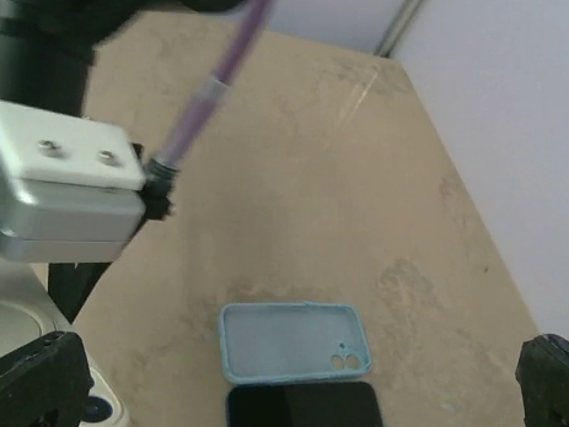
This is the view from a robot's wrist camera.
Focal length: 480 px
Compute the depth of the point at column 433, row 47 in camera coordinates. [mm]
826 mm.

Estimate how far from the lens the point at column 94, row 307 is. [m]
Close to 0.431 m.

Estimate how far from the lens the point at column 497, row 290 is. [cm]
62.9 cm or so.

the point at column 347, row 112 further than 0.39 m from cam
Yep

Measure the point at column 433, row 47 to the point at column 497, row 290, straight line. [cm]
It comes to 44.1 cm.

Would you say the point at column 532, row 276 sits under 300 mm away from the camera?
Nope

